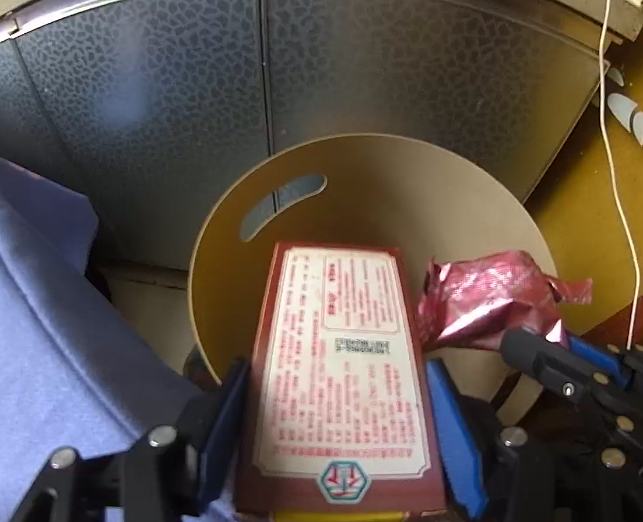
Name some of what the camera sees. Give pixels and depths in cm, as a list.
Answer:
- grey cabinet doors (214, 88): 38.2 cm

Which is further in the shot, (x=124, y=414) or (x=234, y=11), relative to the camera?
(x=234, y=11)

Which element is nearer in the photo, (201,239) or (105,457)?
(105,457)

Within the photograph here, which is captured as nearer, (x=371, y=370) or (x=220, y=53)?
(x=371, y=370)

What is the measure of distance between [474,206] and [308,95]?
0.240m

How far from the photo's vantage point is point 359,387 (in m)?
0.106

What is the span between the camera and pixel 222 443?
8.1cm

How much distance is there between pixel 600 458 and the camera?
0.056 metres

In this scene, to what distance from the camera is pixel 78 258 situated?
15.74 inches

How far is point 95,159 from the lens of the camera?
50.0 centimetres

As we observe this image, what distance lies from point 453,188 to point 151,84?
37.8 centimetres

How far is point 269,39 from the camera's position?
32.2 cm

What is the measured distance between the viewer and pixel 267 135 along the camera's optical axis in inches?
17.47

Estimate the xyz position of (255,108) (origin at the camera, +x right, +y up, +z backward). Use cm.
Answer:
(-8.1, 18.6, -40.7)

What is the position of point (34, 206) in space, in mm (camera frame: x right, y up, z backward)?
(-329, 68, -312)

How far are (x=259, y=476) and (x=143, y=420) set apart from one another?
0.177 ft

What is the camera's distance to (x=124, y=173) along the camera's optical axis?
0.532 m

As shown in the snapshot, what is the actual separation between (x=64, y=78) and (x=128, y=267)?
633 mm
